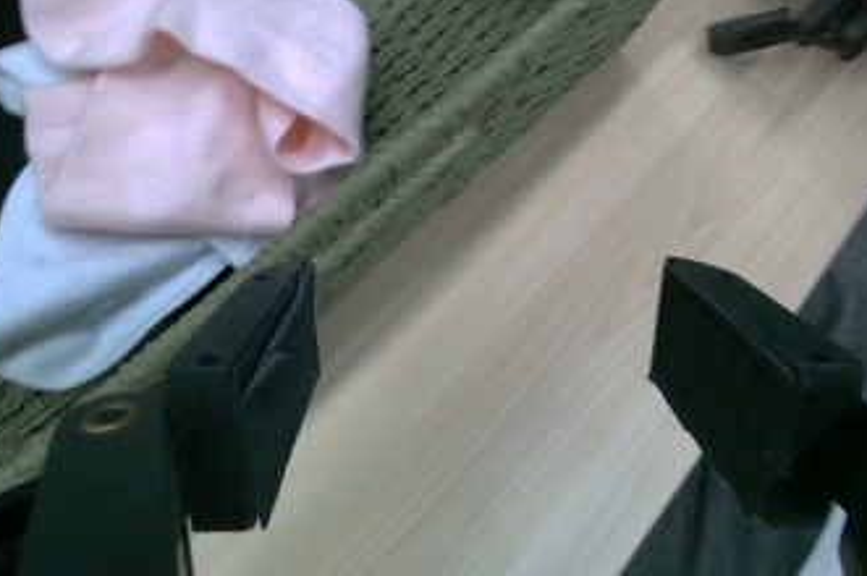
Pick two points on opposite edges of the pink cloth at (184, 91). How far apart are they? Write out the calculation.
True size ≈ 11.7 cm
Endpoints: (27, 91), (362, 91)
Size in pixels = 362 − 27 = 335 px
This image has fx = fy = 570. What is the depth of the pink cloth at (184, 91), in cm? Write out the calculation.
Distance from the camera = focal length × true size ÷ size in pixels = 570 × 11.7 ÷ 335 = 19.9 cm
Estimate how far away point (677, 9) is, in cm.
32.8
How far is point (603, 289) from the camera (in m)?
0.272
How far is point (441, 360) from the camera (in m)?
0.246
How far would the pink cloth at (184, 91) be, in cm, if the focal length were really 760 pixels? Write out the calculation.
Distance from the camera = focal length × true size ÷ size in pixels = 760 × 11.7 ÷ 335 = 26.5 cm
